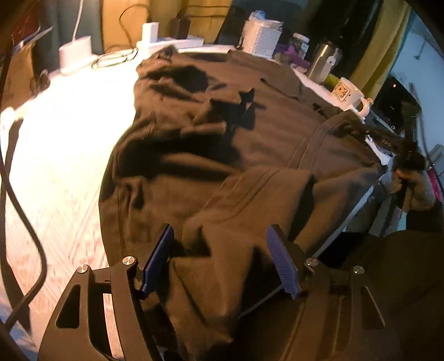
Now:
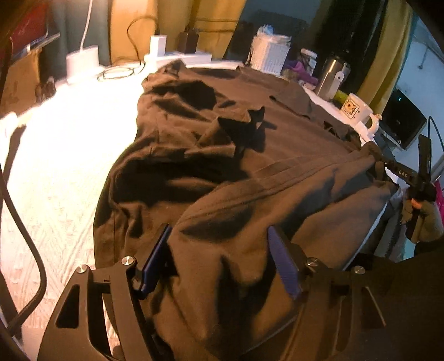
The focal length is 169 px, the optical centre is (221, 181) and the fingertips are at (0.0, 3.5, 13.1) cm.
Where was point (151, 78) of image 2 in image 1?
[145, 64]
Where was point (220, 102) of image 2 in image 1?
[212, 84]
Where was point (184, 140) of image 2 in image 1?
[180, 121]
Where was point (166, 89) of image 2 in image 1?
[161, 74]
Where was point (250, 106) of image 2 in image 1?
[241, 88]
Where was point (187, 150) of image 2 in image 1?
[182, 130]
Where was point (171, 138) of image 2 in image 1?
[167, 119]
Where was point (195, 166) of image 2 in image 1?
[190, 143]
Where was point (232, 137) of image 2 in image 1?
[224, 117]
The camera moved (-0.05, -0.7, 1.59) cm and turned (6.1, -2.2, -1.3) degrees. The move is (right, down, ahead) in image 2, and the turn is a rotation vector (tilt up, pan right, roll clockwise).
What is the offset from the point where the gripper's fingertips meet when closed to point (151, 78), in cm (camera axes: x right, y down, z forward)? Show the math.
Match in image 1: (145, 64)
Lens distortion: too large to triangulate
Estimated depth ~ 22.6 cm
Right of the camera ~ -11.7 cm
Down from the camera ~ -17.3 cm
Offset = (right, down, depth) - fingertips = (-11.7, -17.3, 22.6) - (0.0, 3.5, 13.1) = (-11.7, -20.8, 9.5) cm
Is that point where the fingertips would close? no
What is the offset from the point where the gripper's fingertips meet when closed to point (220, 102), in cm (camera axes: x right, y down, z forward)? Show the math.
Match in image 1: (212, 84)
Lens distortion: too large to triangulate
Estimated depth ~ 23.5 cm
Right of the camera ~ -0.1 cm
Down from the camera ~ -12.0 cm
Offset = (right, down, depth) - fingertips = (-0.1, -12.0, 23.5) - (0.0, 3.5, 13.1) = (-0.1, -15.5, 10.4) cm
Is that point where the fingertips would close? no
